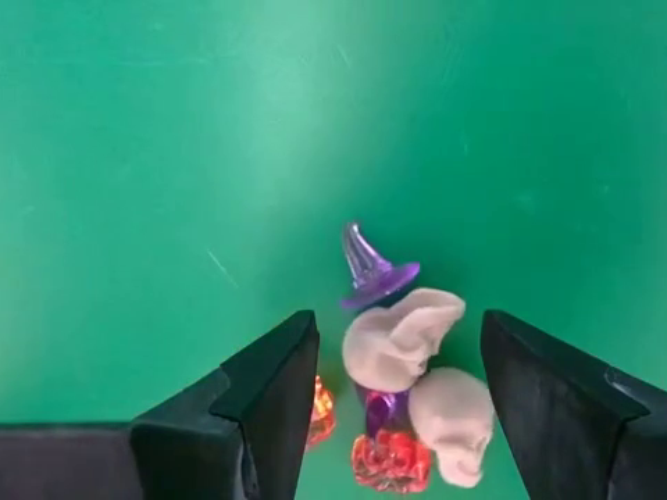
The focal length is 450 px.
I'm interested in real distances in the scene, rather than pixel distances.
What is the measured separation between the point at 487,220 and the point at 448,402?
4.2 cm

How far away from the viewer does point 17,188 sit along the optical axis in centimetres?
11.3

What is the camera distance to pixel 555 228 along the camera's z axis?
0.337 ft

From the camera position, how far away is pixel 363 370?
0.330ft

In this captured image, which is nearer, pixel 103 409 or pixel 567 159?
pixel 567 159

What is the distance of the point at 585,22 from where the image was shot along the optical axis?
0.091 metres

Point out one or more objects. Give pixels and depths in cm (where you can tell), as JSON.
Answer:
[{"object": "clear purple witch hat", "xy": [371, 267]}, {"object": "orange pumpkin", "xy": [386, 460], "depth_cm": 10.7}]

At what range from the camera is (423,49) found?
0.316ft

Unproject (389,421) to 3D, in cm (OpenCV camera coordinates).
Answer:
(1.4, 4.1, 10.7)

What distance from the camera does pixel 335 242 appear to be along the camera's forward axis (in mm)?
109

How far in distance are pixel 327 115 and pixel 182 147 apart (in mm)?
35

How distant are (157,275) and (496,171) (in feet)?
0.283

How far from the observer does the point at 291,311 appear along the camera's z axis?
115 millimetres

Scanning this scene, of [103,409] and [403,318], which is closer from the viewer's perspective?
[403,318]

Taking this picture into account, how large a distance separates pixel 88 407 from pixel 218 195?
0.073 metres

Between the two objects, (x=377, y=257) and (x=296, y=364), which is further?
(x=377, y=257)

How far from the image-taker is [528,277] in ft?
0.349

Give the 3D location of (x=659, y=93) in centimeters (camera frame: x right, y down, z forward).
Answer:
(7.0, -3.4, 9.3)
